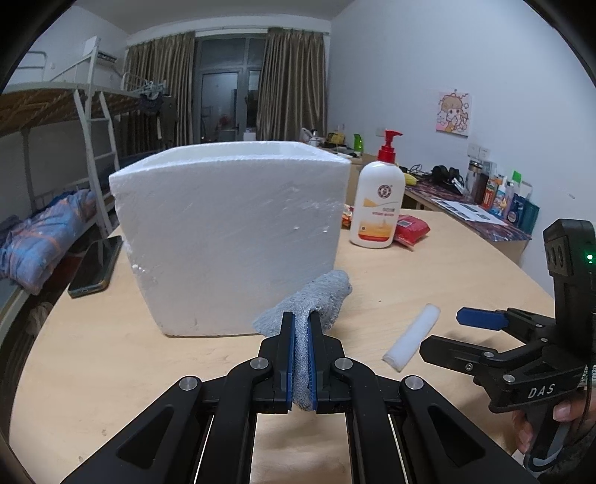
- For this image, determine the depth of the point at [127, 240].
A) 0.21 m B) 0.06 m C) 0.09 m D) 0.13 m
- D
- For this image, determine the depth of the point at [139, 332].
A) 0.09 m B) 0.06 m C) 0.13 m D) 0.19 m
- D
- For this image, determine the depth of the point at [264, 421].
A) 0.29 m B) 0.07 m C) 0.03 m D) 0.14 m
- D
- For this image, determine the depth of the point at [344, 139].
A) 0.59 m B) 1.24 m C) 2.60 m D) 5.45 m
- C
